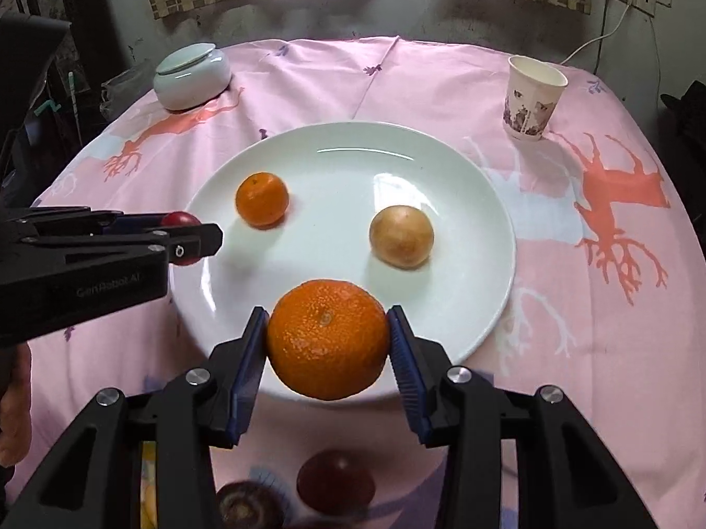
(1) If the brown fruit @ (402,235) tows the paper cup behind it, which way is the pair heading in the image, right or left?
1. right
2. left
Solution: 2
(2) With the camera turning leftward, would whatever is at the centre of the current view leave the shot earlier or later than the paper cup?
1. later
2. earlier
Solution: 1
